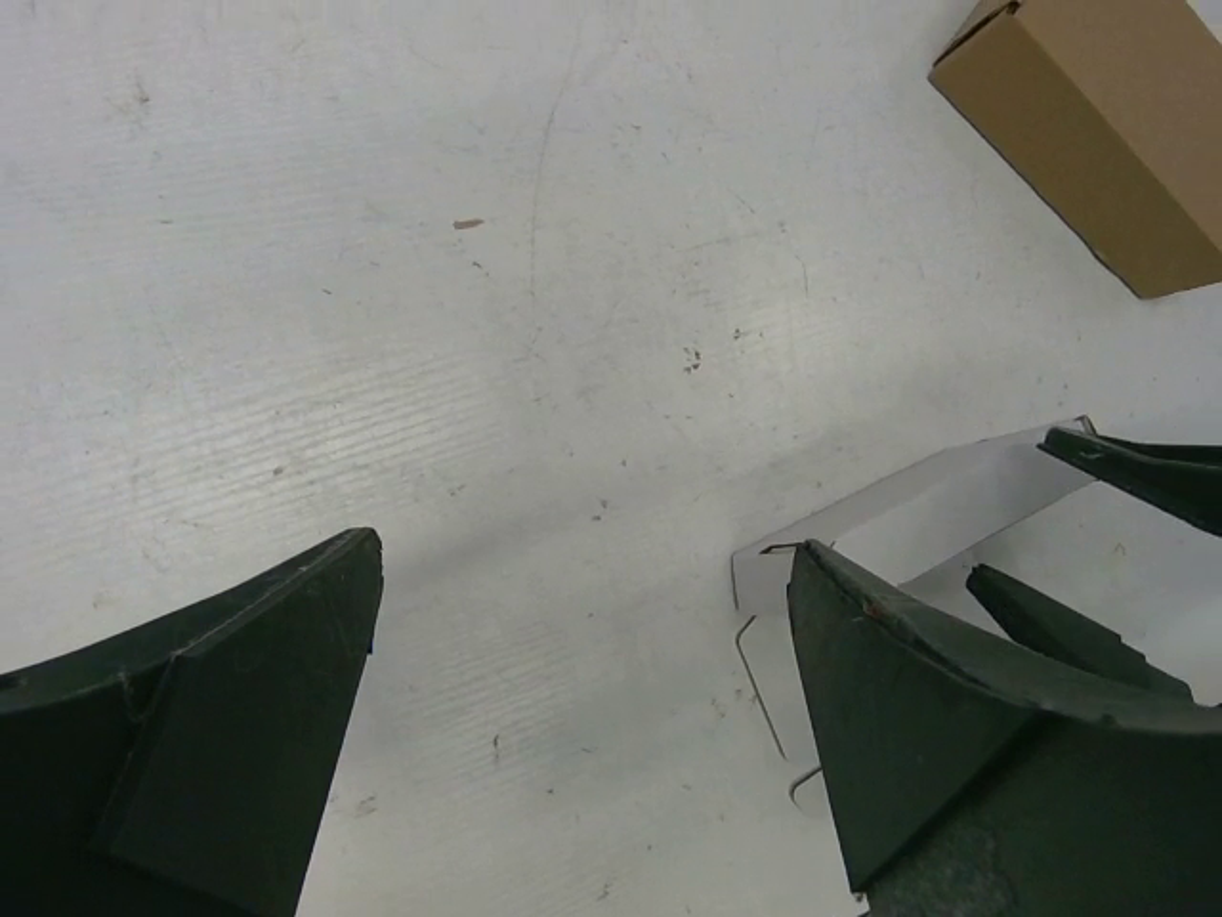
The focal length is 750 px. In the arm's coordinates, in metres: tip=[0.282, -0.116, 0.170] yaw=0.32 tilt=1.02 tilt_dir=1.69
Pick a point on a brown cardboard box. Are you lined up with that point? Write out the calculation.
Brown cardboard box: pixel (1096, 94)
Where the gripper would land if it went straight down: (476, 547)
Gap right in the picture ≈ 0.273 m
Gap up in the picture ≈ 0.214 m
Picture right, in the arm's axes = (cos(yaw), sin(yaw)) = (cos(0.32), sin(0.32)) = (0.949, 0.315)
Picture up, in the arm's axes = (-sin(yaw), cos(yaw)) = (-0.315, 0.949)
Move = gap right × picture right + gap up × picture up = 0.273 × (0.949, 0.315) + 0.214 × (-0.315, 0.949) = (0.192, 0.289) m
Goal = tip + move = (0.282, -0.116) + (0.192, 0.289) = (0.474, 0.173) m
Distance to move = √(0.192² + 0.289²) = 0.347 m
Lined up (within 0.02 m)? 0.347 ≥ 0.02, so no
